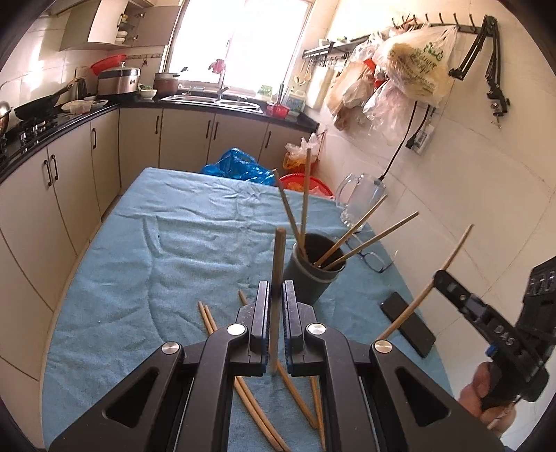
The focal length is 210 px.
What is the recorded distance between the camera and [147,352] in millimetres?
202

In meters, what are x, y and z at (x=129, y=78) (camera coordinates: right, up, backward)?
(-0.994, 1.034, -0.897)

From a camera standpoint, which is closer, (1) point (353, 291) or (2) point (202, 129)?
(1) point (353, 291)

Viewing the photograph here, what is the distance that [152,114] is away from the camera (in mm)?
1093

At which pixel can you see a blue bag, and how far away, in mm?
(236, 166), 915 mm

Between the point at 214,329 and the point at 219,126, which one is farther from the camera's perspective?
the point at 219,126

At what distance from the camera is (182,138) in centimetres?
126.2

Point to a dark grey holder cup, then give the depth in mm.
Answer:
(313, 275), 287 mm

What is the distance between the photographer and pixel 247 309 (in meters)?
0.096

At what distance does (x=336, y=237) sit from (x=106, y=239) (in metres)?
0.518

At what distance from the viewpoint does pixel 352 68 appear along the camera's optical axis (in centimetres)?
82.9

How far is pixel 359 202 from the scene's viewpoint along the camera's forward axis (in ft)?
1.851

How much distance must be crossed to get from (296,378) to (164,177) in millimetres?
551

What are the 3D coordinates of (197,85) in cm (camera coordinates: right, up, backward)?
(-71.9, 132.6, -150.5)

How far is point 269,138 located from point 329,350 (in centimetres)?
148.7

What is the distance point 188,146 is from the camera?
130.9 cm

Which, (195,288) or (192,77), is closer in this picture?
(195,288)

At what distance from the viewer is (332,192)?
112.4 centimetres

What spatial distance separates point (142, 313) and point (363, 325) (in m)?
0.365
